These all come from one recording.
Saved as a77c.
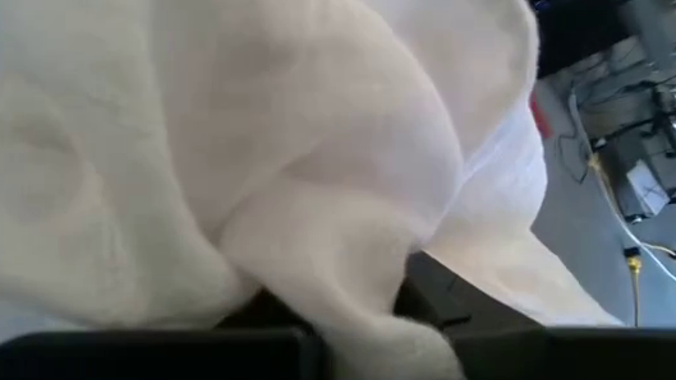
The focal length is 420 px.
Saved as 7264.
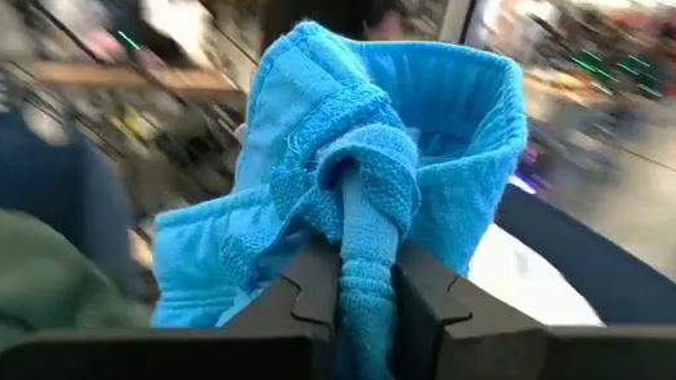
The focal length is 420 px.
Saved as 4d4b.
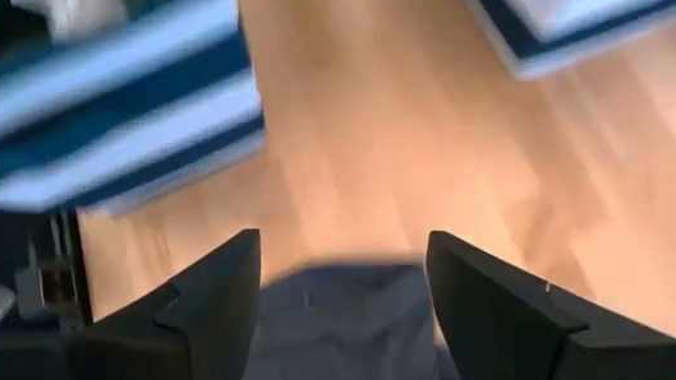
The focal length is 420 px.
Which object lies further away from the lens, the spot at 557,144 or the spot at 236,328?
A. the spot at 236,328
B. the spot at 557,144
B
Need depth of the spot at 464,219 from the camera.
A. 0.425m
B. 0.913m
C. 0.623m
A
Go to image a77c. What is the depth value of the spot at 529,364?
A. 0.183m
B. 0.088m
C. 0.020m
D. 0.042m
D
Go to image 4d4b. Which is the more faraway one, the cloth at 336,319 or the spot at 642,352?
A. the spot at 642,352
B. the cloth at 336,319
B
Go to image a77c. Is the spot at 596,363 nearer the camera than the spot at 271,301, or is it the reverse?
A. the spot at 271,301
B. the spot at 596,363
B
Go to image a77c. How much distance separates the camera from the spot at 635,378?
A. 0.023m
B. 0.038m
B
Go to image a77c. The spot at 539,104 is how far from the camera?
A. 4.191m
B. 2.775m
B
